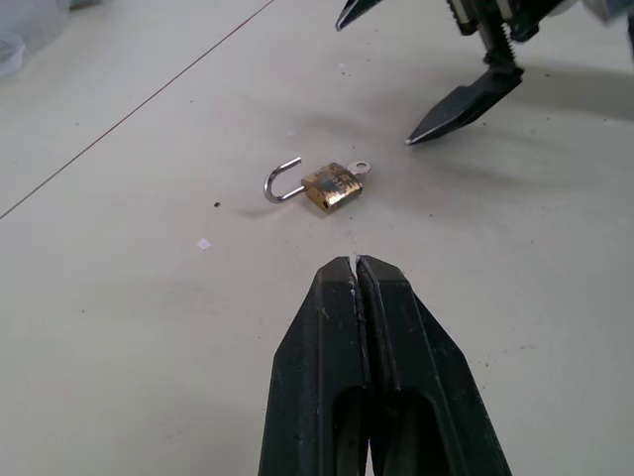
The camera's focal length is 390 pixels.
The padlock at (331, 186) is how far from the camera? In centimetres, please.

20.1 centimetres

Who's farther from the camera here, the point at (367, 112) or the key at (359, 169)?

the point at (367, 112)

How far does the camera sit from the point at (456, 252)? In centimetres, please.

18.5 centimetres

